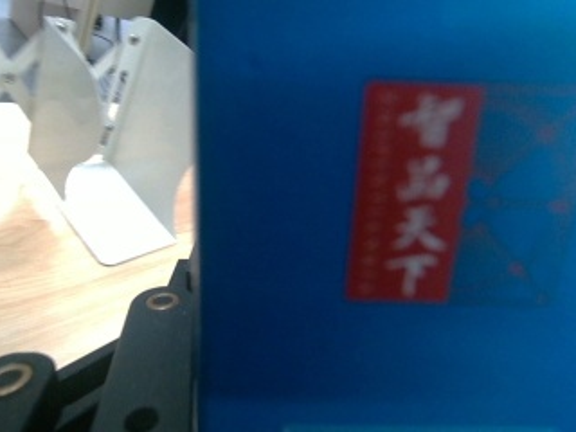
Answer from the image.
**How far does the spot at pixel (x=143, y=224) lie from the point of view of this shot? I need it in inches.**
15.4

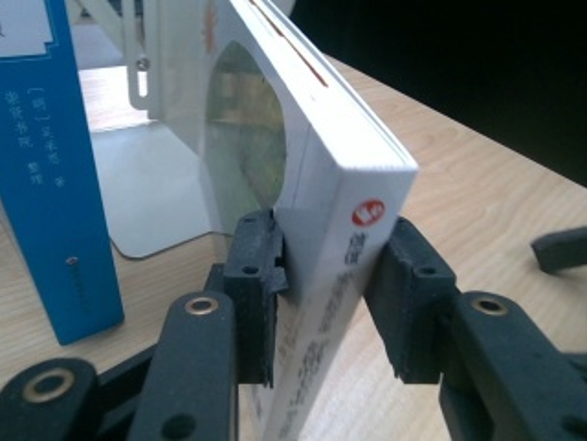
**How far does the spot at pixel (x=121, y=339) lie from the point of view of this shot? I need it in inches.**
6.7

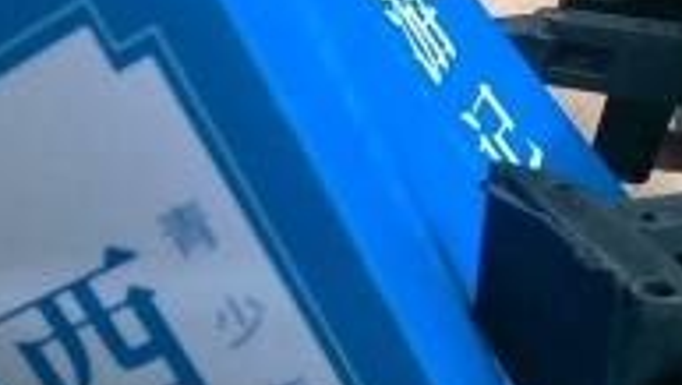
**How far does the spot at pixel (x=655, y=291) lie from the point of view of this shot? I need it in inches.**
3.0

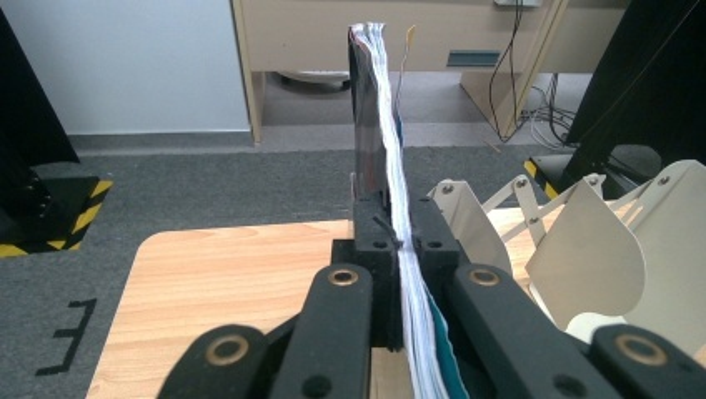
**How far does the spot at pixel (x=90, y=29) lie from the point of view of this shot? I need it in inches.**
48.5

